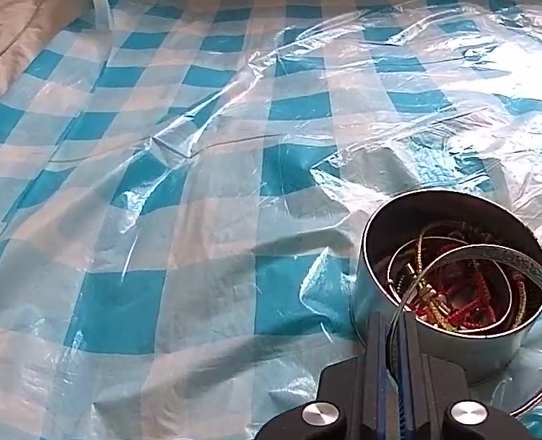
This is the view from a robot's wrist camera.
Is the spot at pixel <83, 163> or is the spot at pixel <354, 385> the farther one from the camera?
The spot at pixel <83, 163>

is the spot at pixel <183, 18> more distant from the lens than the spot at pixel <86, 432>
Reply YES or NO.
YES

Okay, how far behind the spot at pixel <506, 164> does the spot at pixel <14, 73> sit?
About 5.9 inches

